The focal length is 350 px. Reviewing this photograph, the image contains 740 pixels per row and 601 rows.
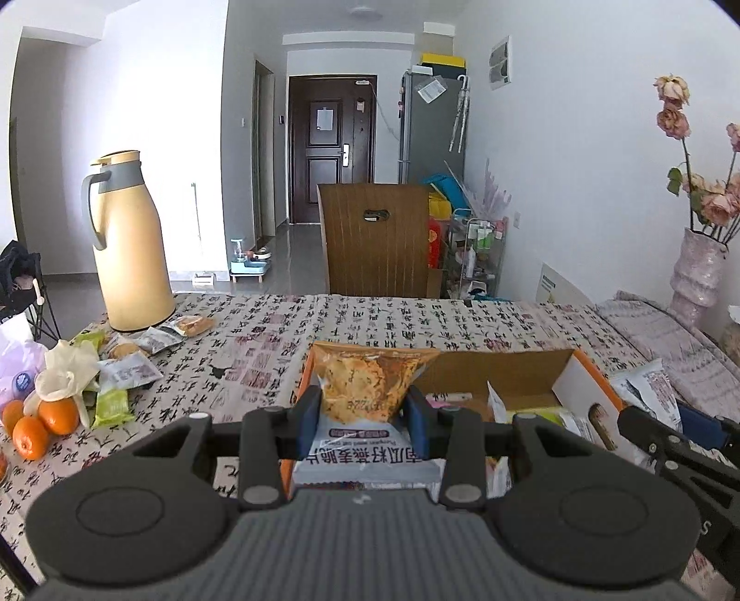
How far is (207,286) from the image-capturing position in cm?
263.4

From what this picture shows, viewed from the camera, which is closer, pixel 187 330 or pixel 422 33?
pixel 187 330

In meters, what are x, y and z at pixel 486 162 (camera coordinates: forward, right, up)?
(2.241, 0.894, 1.062)

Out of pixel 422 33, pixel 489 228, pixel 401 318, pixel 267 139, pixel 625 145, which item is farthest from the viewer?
pixel 267 139

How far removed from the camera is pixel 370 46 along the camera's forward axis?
3.575 meters

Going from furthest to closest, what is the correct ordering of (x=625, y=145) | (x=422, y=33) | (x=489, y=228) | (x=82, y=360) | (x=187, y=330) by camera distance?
(x=422, y=33) → (x=489, y=228) → (x=625, y=145) → (x=187, y=330) → (x=82, y=360)

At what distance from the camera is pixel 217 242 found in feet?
8.585

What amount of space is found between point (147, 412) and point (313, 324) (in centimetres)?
30.2

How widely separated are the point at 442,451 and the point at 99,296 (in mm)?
3294

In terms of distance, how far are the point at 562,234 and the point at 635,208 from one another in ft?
1.615

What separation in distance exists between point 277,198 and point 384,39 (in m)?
2.490

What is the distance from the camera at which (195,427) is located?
83 millimetres

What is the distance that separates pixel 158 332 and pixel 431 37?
12.586ft

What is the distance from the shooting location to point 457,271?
6.977 feet

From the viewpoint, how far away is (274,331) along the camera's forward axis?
54.4 centimetres

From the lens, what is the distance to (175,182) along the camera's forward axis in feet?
7.777

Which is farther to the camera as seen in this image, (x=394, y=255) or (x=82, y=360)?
(x=394, y=255)

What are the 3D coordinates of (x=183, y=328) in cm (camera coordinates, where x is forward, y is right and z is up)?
(51.6, -29.7, -3.2)

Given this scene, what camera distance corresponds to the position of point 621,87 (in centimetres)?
74.8

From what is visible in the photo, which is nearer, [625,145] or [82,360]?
[82,360]

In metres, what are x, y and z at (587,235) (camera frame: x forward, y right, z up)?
(1.128, 0.875, 0.289)

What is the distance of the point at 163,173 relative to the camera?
2.325 metres

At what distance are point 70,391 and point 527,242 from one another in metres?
1.897
